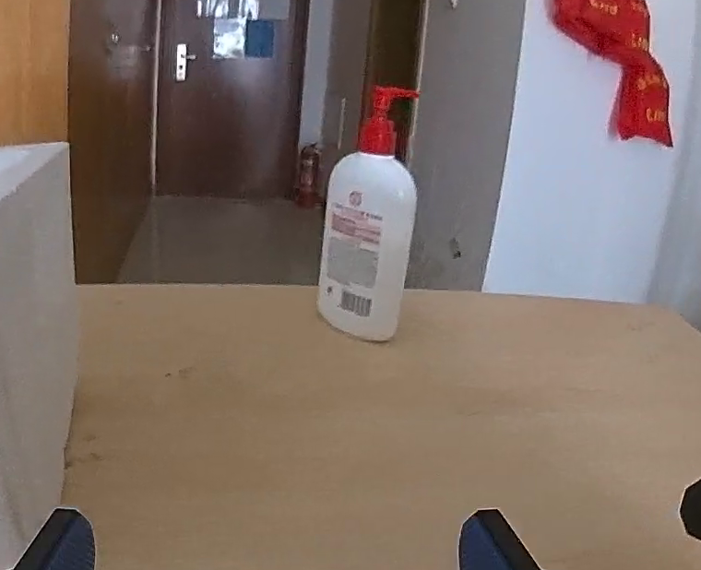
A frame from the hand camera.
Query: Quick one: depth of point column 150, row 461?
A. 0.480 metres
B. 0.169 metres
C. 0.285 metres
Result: C
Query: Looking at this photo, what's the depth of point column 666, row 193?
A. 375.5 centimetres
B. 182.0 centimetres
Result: B
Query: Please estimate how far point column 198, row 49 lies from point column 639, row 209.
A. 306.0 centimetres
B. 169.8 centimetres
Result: A
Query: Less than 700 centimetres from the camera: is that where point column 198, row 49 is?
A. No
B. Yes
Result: B
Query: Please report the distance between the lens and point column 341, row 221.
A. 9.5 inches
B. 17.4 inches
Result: B
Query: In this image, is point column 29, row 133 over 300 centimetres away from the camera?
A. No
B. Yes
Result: A
